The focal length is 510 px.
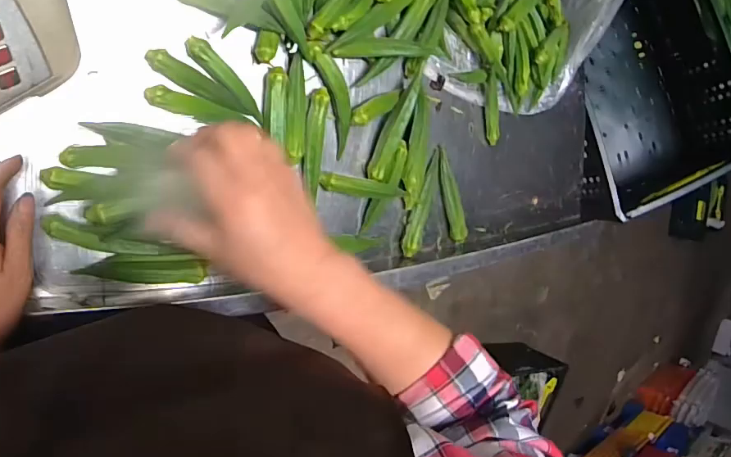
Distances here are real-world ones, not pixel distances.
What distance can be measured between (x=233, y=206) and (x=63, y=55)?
17.7 centimetres

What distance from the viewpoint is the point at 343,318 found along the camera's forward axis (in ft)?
1.09

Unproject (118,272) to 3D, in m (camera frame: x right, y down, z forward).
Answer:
(-0.199, 0.041, 0.379)

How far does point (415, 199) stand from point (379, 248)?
0.07 metres

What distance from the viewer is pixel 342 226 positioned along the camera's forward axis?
0.52 meters

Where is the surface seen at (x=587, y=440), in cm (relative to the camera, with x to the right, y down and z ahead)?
(134.8, 122.9, 253.9)

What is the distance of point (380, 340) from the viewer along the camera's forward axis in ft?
1.11

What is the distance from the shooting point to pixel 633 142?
1022 mm

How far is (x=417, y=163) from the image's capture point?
53.1 cm

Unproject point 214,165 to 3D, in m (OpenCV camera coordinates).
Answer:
(-0.095, -0.039, 0.308)

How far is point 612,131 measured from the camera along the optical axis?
40.36 inches

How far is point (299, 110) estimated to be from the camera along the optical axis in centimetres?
44.7

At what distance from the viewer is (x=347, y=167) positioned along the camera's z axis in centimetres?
50.8

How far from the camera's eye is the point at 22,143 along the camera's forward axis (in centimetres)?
38.0

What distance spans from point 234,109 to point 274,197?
13.8cm
